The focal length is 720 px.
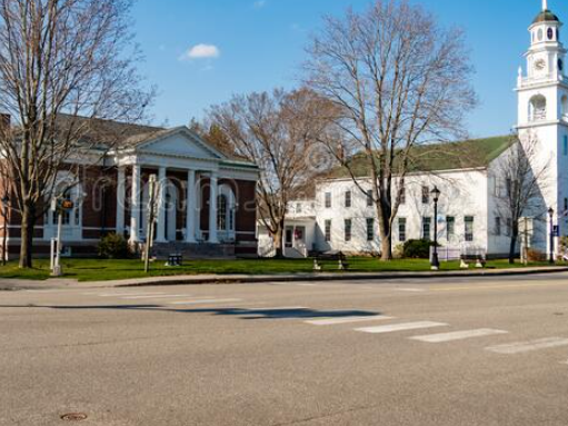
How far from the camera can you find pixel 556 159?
6738cm

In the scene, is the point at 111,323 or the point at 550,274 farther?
the point at 550,274

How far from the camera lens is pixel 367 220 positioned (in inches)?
2792

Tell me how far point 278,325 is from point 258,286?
39.6 ft

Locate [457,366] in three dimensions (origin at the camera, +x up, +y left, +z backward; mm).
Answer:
(-1936, -2181, -9432)

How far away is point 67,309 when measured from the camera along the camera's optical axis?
14.5 meters

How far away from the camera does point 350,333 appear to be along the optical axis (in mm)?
12089

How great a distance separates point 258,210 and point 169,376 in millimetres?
52034

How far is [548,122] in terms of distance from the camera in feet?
222

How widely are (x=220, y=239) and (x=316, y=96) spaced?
11.9 metres

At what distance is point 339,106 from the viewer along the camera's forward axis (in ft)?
160

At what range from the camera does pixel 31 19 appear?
2886 centimetres

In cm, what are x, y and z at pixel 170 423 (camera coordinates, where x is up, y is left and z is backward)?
(-179, 97, -618)

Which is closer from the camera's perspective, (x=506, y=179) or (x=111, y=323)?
(x=111, y=323)

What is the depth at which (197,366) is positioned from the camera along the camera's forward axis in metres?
8.64

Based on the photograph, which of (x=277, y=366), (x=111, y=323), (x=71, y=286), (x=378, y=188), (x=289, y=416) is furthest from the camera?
(x=378, y=188)

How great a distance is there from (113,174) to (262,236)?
2652cm

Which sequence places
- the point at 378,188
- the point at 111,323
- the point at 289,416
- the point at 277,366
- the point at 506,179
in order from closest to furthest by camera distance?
the point at 289,416, the point at 277,366, the point at 111,323, the point at 378,188, the point at 506,179

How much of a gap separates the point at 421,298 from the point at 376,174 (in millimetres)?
29532

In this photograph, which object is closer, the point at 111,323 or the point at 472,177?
the point at 111,323

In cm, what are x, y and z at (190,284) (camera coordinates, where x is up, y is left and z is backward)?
(-252, 332, -2559)

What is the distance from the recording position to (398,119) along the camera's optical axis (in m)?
48.4

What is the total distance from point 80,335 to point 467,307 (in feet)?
32.6
